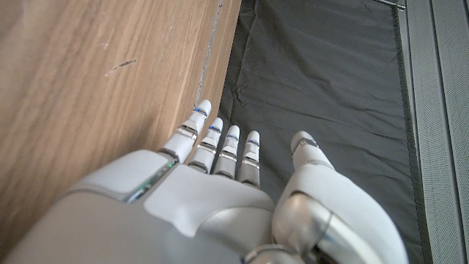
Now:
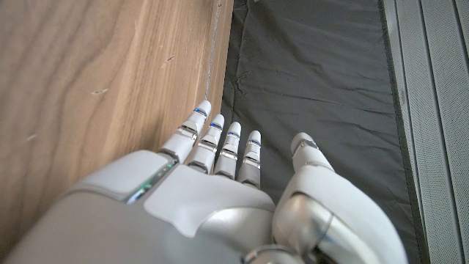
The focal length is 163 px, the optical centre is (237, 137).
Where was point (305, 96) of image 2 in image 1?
[310, 113]
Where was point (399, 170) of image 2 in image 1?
[410, 204]
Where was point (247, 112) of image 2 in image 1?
[245, 125]
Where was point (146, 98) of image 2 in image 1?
[61, 124]
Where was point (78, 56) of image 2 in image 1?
out of view
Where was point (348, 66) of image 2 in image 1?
[358, 84]
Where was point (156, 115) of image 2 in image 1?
[88, 146]
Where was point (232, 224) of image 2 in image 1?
moved
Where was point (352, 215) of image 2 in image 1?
on the gripper
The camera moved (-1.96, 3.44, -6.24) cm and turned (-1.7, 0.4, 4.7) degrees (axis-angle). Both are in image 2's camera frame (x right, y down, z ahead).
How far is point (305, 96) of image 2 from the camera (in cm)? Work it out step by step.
Match in image 1: (310, 113)
Lens distortion: small
Corrected for the turn = (310, 113) rotated by (1.7, -0.4, -4.7) degrees = (307, 102)
Disparity in y = 102 - 96 = 6 px, too small to triangulate
Depth ≈ 73.8 cm
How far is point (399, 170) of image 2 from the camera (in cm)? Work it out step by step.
Match in image 1: (410, 204)
Lens distortion: small, but non-square pixels can throw off triangulation
Depth ≈ 69.2 cm
